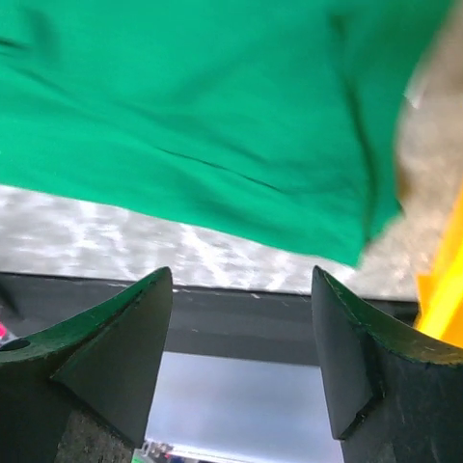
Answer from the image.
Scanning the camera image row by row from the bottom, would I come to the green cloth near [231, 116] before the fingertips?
no
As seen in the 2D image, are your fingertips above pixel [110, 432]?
yes
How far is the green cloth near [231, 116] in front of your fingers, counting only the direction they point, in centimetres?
approx. 11.1 centimetres
